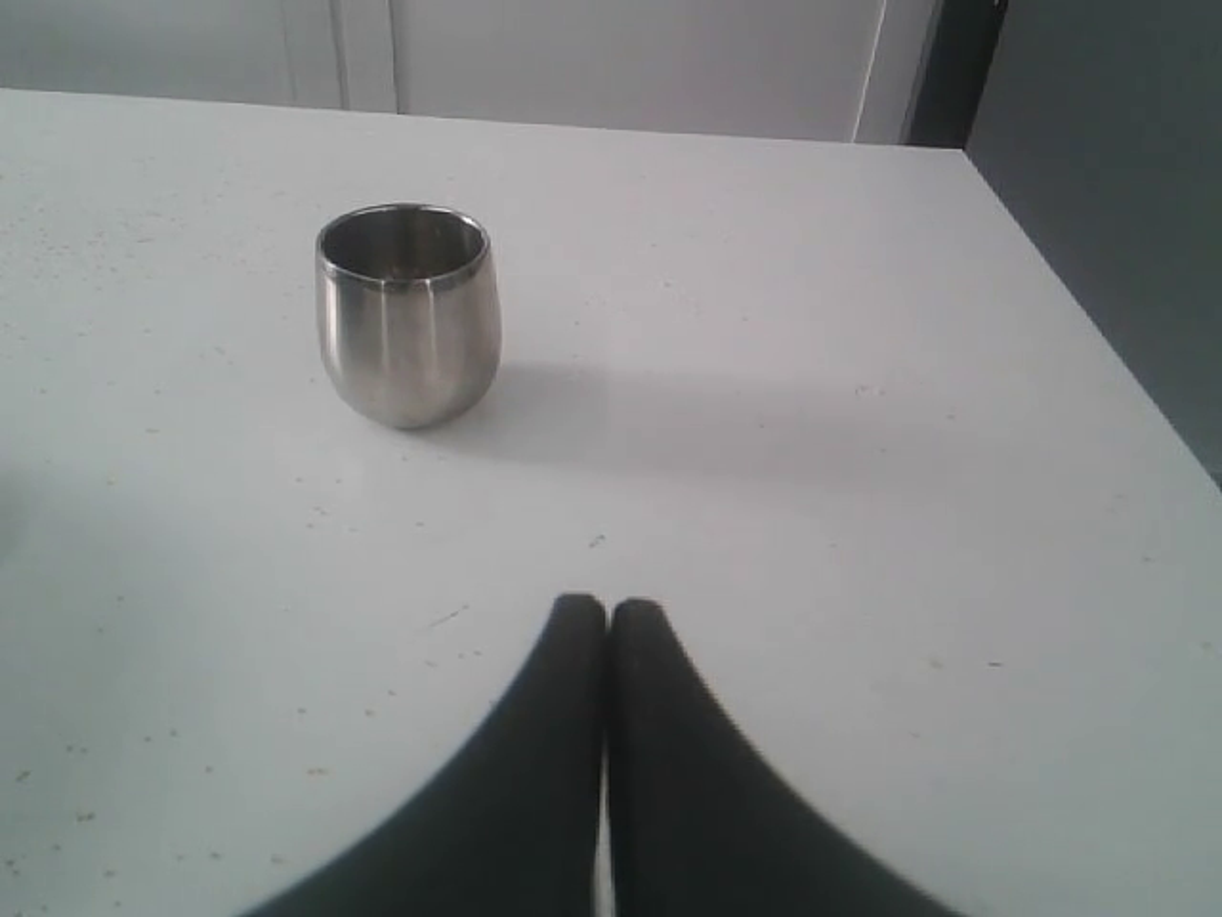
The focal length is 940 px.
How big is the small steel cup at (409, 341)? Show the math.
True size: about 9.4 cm
Opposite edges: (409, 205), (409, 426)
Size in pixels = 426 - 205 = 221 px
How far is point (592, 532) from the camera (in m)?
0.36
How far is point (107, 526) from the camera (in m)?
0.35
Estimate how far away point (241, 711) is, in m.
0.29
